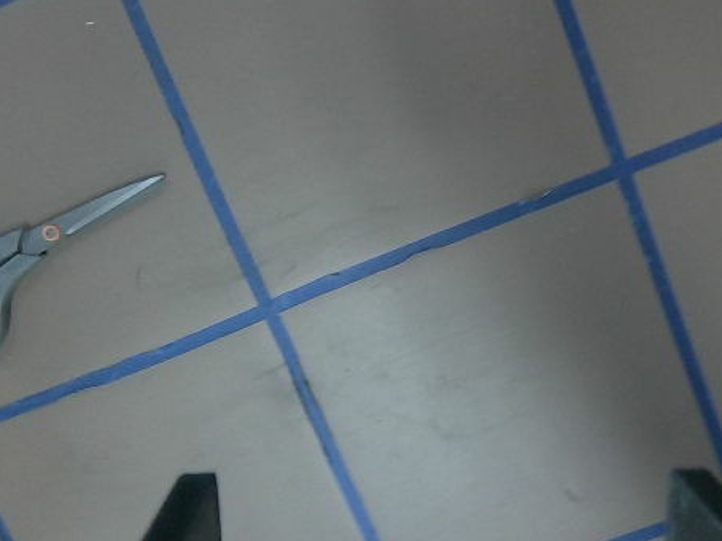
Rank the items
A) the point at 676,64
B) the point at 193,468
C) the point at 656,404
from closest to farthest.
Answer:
the point at 676,64 < the point at 656,404 < the point at 193,468

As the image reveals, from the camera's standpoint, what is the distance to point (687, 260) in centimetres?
45.4

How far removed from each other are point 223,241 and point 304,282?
0.06m

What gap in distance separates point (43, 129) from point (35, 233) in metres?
0.07

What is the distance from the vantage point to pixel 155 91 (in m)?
0.47

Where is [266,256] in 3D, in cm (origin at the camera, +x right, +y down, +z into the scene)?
(-6.1, -0.9, 47.7)

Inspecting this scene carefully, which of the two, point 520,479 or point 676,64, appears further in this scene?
point 520,479

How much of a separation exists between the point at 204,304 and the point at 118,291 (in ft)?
0.19

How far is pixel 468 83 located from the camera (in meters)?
0.45

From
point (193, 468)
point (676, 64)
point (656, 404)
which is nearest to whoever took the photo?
point (676, 64)

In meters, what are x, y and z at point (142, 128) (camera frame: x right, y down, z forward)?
(-0.139, -0.091, 0.473)

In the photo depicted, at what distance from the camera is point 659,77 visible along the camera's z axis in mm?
440

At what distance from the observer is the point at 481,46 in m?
0.45

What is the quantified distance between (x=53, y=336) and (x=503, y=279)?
0.984 feet

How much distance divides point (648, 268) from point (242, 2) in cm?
30.2

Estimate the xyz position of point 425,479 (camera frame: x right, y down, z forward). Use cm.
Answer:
(4.3, 13.9, 48.8)

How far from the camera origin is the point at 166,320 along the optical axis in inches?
19.23

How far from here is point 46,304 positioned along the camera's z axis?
0.49 m

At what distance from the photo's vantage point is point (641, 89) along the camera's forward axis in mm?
443

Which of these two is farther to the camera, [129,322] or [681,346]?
[129,322]

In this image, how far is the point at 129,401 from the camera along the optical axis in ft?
1.63

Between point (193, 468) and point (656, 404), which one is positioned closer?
point (656, 404)

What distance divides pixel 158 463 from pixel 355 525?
0.459 ft
